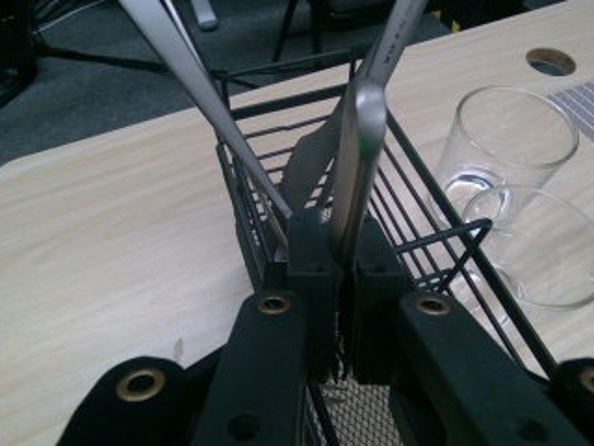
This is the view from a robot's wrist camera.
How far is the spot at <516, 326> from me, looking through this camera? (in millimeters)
129
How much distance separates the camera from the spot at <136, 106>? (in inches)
51.7
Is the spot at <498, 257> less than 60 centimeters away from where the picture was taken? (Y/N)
Y
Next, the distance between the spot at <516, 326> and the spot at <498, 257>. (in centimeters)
16.1
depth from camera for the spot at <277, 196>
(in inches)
7.5
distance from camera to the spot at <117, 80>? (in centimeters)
138.8
